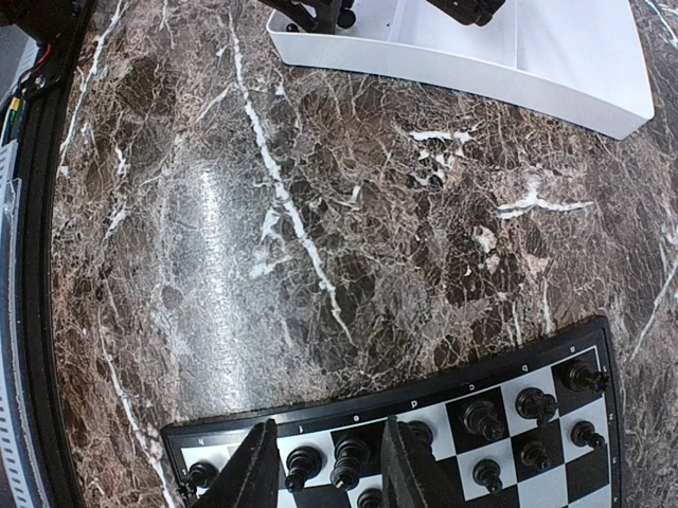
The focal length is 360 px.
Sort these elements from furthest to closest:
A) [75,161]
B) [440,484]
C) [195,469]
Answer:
[75,161] > [195,469] > [440,484]

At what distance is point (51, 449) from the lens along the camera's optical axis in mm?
221

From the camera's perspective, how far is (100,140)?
0.256m

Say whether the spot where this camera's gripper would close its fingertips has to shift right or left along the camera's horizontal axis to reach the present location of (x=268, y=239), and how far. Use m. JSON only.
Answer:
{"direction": "left", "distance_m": 0.037}

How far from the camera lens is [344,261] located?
0.690 ft

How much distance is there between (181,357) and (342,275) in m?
0.117

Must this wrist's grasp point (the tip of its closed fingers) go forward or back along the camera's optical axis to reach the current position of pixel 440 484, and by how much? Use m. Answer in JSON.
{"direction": "back", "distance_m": 0.031}

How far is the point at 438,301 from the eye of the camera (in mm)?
199

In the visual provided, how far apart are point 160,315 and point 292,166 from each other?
0.432ft

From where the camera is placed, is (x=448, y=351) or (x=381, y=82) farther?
(x=381, y=82)

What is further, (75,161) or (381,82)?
(75,161)

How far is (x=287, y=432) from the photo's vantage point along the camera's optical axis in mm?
183

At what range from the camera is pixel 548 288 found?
7.47 inches

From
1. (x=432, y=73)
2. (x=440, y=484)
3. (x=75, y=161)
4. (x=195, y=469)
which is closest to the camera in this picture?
(x=440, y=484)

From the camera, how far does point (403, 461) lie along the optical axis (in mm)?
76

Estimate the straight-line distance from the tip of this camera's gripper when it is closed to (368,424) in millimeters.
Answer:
95

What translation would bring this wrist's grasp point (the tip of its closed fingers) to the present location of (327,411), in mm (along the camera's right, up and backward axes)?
(-1, -32, -89)

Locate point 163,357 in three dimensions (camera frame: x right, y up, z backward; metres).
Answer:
(-0.110, -0.068, -0.218)

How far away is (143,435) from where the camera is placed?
0.212 metres

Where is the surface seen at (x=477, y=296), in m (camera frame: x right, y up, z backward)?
(0.085, -0.024, -0.196)

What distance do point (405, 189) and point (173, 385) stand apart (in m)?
0.194

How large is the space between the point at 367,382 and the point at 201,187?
16.3 cm

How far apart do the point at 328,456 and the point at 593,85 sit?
309 millimetres

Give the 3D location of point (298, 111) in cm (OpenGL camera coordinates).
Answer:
(-2.1, 9.6, -23.0)

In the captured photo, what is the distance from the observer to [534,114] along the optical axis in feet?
0.678

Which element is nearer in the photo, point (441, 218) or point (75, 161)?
point (441, 218)

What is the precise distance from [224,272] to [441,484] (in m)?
0.185
